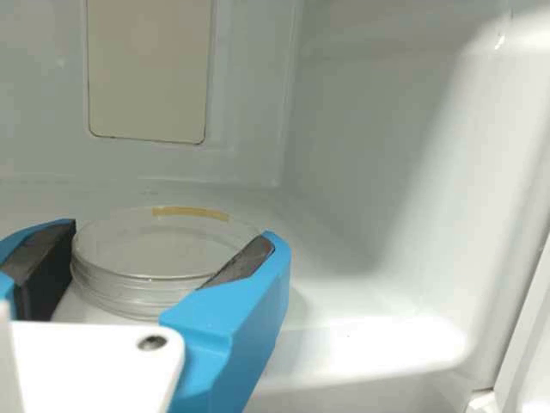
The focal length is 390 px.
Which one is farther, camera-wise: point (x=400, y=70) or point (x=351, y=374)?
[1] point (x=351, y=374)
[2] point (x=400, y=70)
[2]
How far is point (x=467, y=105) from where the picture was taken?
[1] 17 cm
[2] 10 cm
[1]
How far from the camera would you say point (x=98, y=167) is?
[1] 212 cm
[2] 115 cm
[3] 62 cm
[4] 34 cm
[4]
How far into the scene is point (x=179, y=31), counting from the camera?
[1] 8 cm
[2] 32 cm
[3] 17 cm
[2]
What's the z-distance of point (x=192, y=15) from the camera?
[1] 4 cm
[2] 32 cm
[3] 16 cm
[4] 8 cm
[2]
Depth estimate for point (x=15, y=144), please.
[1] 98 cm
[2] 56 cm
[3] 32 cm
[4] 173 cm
[3]
